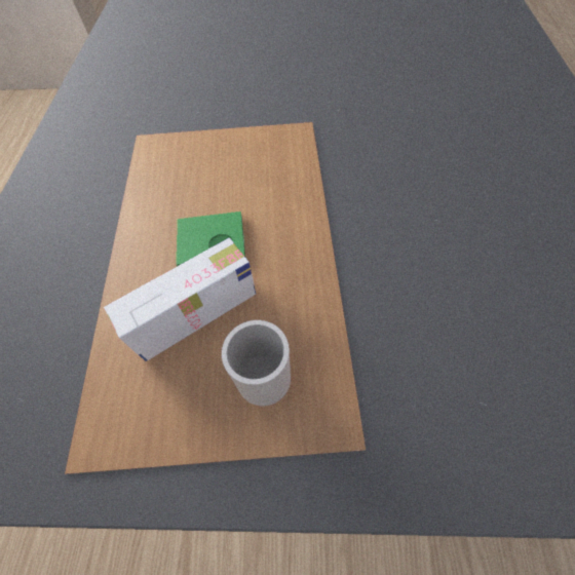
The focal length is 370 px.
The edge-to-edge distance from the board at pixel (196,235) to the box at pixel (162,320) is 12 mm.
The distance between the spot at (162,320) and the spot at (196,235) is 129 mm.
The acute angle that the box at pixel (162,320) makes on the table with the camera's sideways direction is 35°.
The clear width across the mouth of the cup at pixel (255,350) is 44 mm.
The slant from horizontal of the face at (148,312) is 1°.
